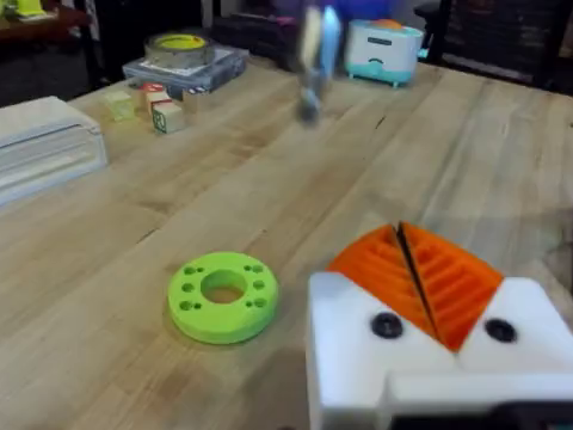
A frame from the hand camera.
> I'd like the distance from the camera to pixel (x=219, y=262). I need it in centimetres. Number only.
37.7
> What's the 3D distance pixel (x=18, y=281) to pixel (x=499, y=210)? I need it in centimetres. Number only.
49.6
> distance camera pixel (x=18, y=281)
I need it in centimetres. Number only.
37.3
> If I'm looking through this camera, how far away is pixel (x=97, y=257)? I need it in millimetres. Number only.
401
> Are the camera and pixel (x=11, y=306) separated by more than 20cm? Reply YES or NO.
YES
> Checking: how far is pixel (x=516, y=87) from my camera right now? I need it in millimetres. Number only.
838
